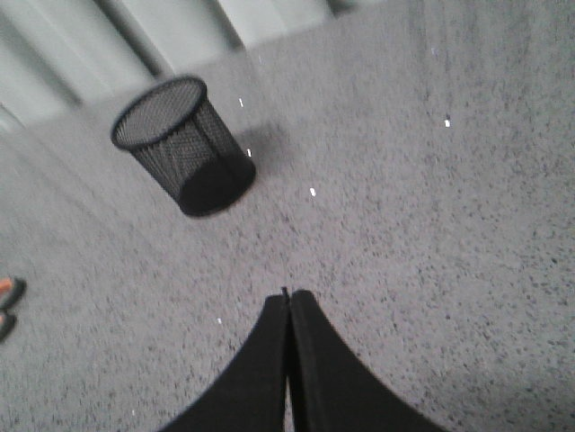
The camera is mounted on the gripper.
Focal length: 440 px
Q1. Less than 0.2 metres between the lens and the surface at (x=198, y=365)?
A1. nope

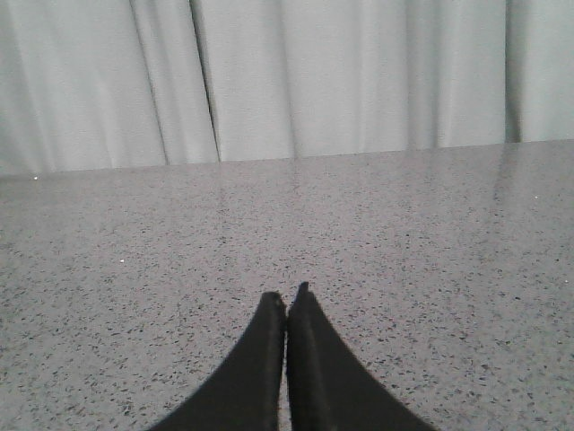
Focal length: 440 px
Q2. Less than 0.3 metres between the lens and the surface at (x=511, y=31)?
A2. nope

